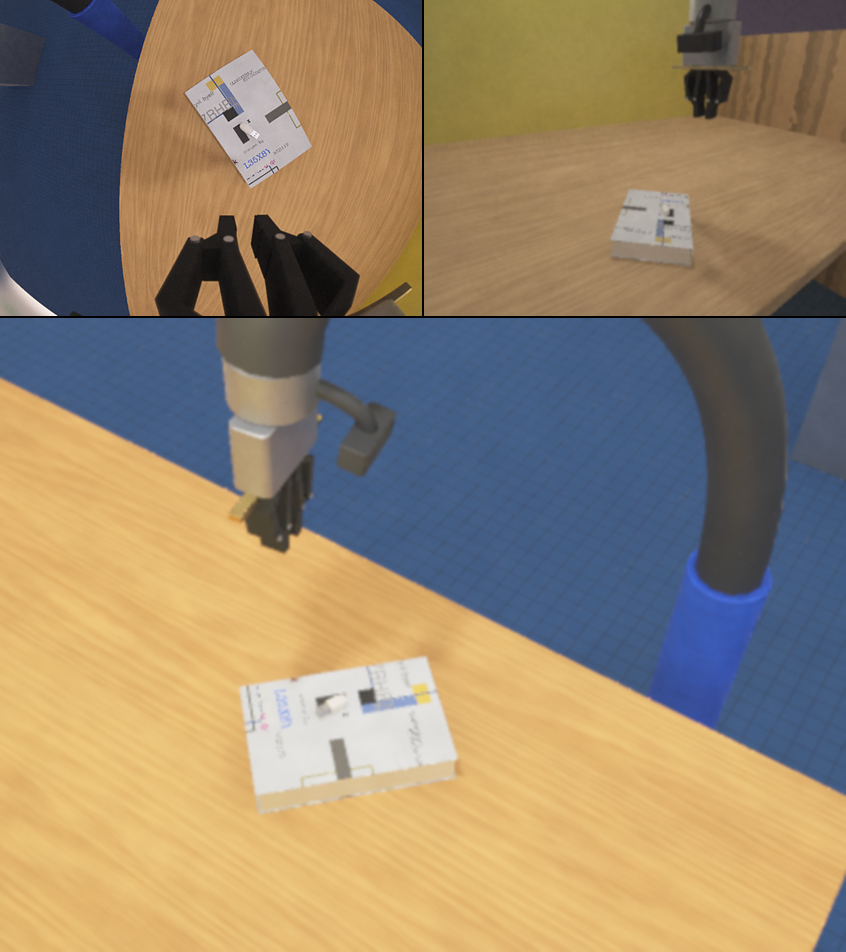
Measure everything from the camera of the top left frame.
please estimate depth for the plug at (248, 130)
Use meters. 0.250 meters
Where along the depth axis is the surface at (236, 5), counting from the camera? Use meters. 0.243 meters
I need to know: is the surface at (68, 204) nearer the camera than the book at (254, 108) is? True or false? false
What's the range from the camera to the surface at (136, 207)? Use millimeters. 328 millimeters
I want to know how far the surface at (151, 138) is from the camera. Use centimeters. 29.9 centimeters
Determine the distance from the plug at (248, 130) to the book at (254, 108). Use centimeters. 3.6 centimeters
